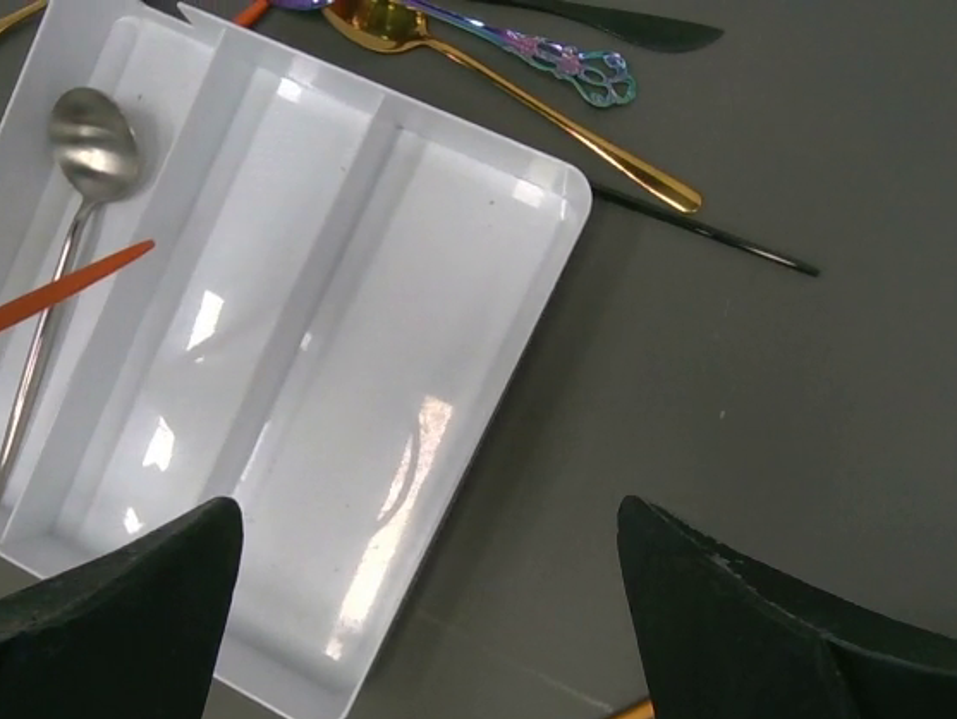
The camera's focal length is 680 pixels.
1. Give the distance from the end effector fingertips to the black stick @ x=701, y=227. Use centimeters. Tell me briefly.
About 22.4 cm.
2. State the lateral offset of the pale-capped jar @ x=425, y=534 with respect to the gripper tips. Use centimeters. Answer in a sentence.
I don't see a pale-capped jar.
